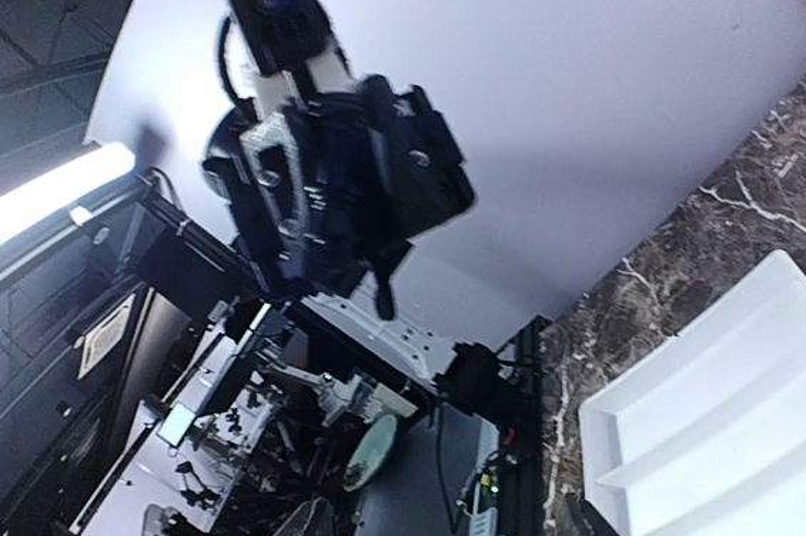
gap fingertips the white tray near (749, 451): 0.352 m
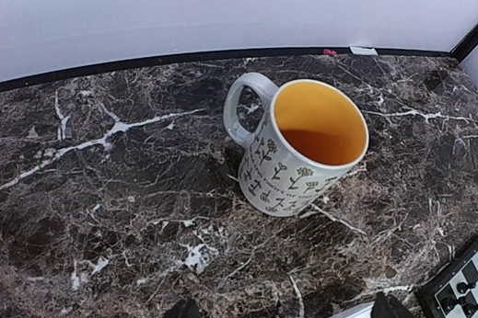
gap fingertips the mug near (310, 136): 0.235 m
